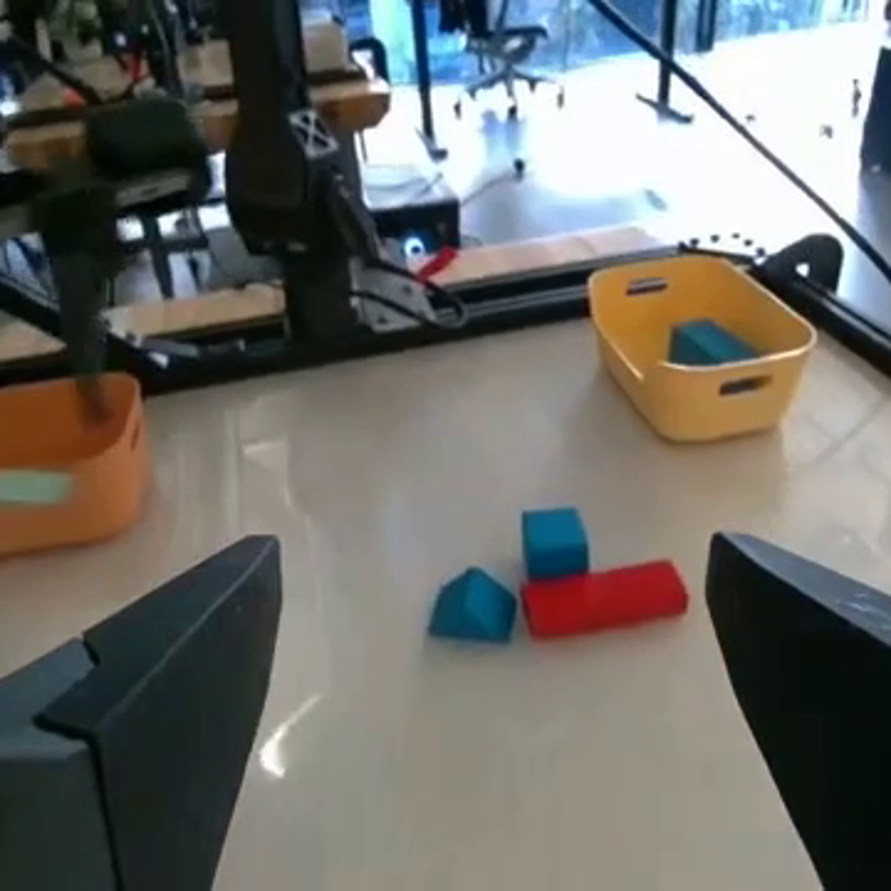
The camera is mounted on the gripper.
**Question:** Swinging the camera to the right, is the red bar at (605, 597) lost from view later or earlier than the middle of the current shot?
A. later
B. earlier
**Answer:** A

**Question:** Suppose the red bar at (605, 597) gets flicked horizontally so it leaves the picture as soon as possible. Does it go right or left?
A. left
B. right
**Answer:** B

